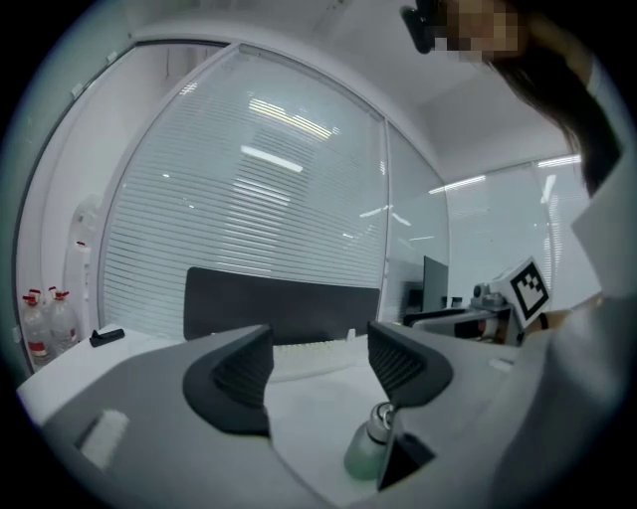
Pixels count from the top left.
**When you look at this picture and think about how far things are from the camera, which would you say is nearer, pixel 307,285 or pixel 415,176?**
pixel 307,285

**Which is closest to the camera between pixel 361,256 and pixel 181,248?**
pixel 181,248

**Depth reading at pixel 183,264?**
0.353 metres

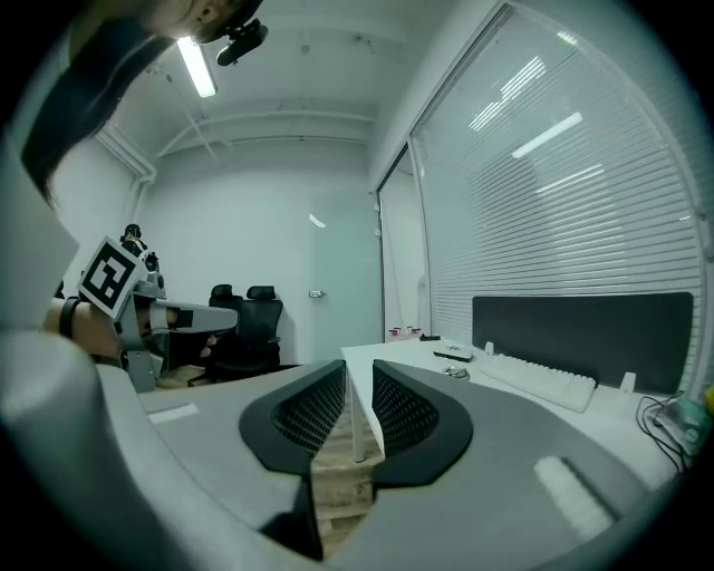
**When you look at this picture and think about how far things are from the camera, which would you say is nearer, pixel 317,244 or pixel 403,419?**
pixel 403,419

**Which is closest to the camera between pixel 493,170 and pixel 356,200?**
pixel 493,170

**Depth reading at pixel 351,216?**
1.958 metres

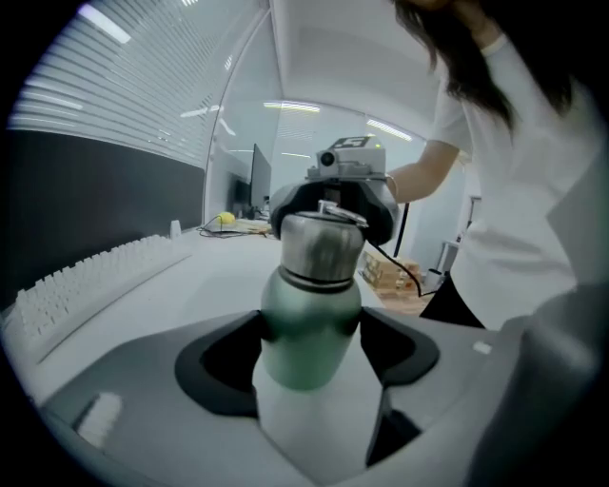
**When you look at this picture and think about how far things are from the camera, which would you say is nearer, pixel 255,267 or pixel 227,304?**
pixel 227,304

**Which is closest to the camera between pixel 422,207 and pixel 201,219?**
pixel 201,219

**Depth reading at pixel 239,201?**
0.904 metres

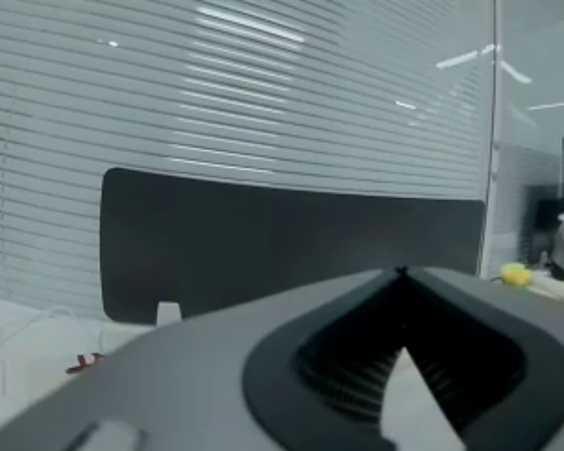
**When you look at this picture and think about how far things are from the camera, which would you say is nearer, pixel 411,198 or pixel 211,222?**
pixel 211,222

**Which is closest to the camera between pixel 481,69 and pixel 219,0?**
pixel 219,0

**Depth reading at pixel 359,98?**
0.485 metres

